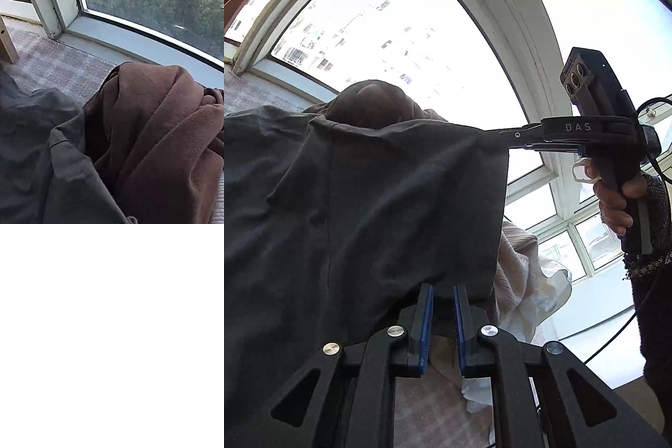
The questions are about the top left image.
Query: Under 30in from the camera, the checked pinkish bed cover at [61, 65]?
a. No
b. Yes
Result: b
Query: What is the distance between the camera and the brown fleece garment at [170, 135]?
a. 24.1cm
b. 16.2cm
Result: b
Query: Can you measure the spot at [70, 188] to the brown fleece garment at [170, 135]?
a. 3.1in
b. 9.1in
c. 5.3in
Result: a
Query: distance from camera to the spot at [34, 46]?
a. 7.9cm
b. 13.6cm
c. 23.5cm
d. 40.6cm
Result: d
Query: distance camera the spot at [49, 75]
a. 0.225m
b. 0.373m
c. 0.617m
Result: b
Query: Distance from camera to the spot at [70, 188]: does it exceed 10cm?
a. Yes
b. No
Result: a
